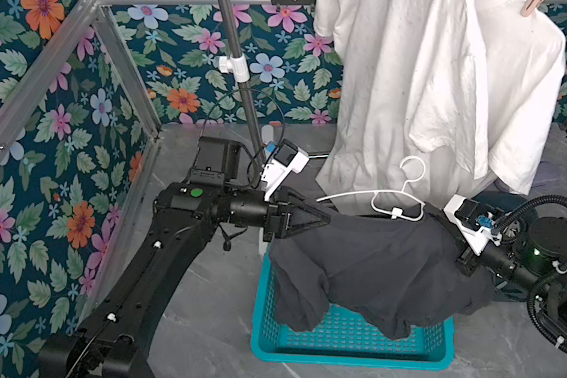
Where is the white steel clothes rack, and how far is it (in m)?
(233, 68), 0.778 m
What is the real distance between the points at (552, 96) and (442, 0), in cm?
21.2
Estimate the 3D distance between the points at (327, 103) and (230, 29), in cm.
51.0
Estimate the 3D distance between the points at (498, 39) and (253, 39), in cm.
60.5
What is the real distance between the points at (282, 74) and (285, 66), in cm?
2.4
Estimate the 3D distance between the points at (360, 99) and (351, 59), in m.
0.084
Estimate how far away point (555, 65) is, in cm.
60.6
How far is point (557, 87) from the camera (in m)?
0.629
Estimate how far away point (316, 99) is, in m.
1.199
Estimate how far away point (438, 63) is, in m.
0.659
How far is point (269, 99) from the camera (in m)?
1.195
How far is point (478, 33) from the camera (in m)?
0.580
